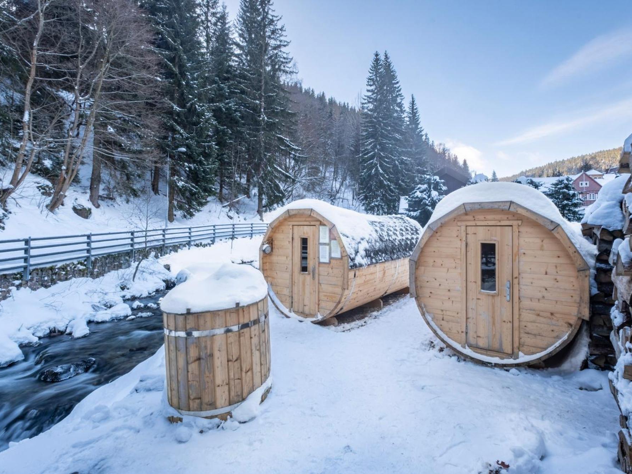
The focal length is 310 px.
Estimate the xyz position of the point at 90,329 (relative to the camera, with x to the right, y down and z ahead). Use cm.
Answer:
(-538, 221, 751)

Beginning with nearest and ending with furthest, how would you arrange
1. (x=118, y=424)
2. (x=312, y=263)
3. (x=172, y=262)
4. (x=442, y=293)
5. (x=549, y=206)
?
(x=118, y=424) < (x=549, y=206) < (x=442, y=293) < (x=312, y=263) < (x=172, y=262)

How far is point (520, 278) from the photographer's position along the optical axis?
4.49 m

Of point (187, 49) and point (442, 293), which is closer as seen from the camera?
point (442, 293)

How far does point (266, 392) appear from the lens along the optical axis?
402 centimetres

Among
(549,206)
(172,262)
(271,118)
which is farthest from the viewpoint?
(271,118)

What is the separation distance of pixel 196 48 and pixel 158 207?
9025mm

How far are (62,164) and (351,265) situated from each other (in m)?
14.3

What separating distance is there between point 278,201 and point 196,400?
18778 millimetres

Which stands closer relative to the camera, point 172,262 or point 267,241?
point 267,241

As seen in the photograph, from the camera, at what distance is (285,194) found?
22617mm

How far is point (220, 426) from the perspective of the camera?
3.44 m

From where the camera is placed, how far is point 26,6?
38.5 feet

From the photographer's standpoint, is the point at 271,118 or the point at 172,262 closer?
the point at 172,262

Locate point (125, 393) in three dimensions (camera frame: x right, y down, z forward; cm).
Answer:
(-267, 220, 441)

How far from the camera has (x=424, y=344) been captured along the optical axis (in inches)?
219

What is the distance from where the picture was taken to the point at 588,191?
42.9m

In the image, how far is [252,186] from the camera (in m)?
23.7

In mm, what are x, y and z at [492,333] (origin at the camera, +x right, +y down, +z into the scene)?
(2745, 1497, 4681)

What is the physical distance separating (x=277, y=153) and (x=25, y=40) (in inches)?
511

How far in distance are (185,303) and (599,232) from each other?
5.23 meters

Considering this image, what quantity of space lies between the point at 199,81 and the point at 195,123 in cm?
239

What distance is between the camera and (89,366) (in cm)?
582
